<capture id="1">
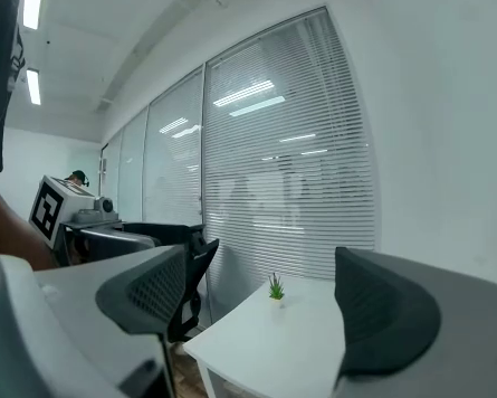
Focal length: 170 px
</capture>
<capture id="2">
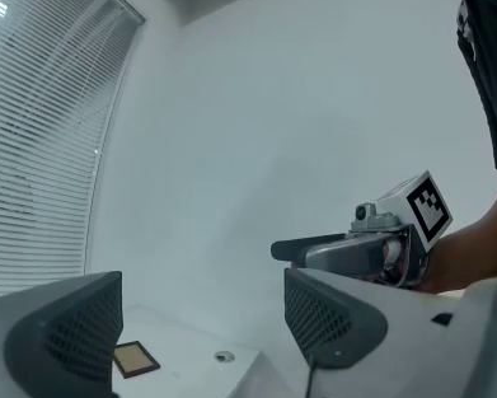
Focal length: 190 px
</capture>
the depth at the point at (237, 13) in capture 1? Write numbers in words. thirty-eight inches
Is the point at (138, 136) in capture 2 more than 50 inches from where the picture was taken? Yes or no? no
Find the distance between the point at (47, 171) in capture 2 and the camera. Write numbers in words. eighteen inches
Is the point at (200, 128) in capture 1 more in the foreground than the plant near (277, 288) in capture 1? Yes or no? no
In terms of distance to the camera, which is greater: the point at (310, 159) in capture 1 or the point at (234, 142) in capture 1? the point at (234, 142) in capture 1
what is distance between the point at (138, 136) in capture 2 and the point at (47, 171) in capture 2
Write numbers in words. eighteen inches
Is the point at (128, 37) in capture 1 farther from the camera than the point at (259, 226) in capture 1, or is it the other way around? the point at (128, 37) in capture 1
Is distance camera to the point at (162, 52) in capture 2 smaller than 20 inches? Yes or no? no
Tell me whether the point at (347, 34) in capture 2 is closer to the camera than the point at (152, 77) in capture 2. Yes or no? yes
